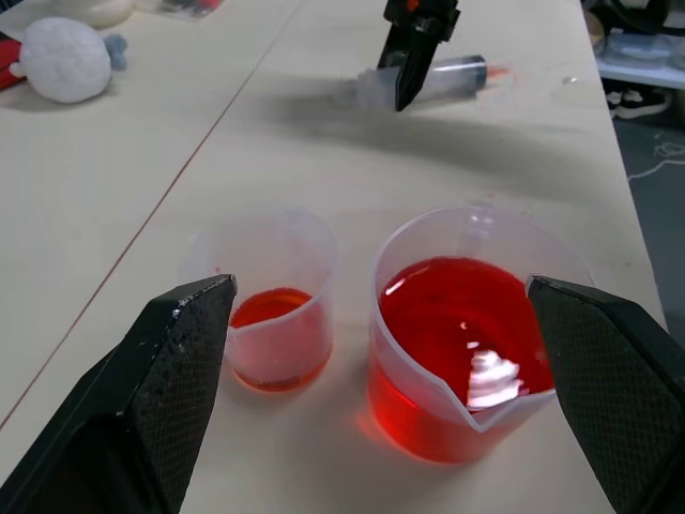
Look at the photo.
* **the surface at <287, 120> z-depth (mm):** 411
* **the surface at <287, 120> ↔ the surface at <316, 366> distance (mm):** 259
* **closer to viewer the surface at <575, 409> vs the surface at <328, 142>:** surface at <575, 409>
